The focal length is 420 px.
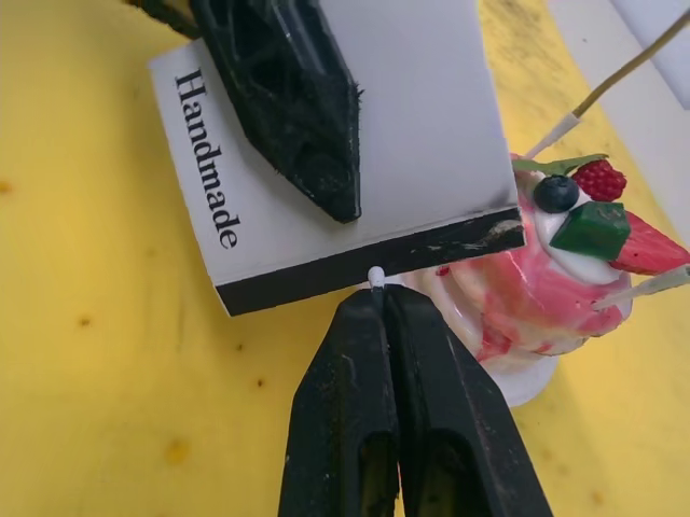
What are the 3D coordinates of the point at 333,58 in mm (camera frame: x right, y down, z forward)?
(-2, -45, 96)

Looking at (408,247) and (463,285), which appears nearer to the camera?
(408,247)

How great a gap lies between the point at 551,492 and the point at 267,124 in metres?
0.197

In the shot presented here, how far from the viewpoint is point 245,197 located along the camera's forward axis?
4.43 inches

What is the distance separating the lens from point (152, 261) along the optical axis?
0.519 feet

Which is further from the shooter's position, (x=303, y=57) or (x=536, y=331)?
(x=536, y=331)

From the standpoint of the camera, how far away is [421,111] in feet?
0.321

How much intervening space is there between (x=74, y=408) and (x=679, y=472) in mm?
292

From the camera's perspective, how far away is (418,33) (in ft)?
0.315

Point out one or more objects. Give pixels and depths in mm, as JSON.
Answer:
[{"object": "white matchbox", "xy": [430, 120], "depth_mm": 98}, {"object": "match", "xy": [375, 276], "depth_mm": 104}]

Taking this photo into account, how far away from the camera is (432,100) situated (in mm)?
97

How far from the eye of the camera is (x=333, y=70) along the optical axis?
3.75 inches

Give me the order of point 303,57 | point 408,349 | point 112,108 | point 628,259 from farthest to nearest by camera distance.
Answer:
point 112,108
point 628,259
point 303,57
point 408,349

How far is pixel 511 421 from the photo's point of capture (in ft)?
0.213

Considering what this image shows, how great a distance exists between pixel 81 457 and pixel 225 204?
8.7 cm

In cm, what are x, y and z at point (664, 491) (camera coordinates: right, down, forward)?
(16.7, 12.1, 21.5)

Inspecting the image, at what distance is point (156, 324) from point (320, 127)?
0.318 feet

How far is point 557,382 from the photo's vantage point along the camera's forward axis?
0.719 ft
